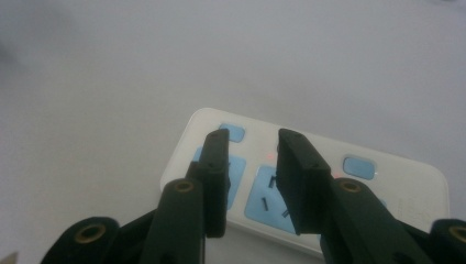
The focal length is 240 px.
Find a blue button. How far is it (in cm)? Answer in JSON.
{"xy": [358, 167], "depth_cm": 14.8}
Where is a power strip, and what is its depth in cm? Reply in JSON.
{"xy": [405, 182], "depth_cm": 14.2}
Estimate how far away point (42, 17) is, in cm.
28.5
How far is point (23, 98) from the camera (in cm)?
22.9
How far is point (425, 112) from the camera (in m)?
0.20
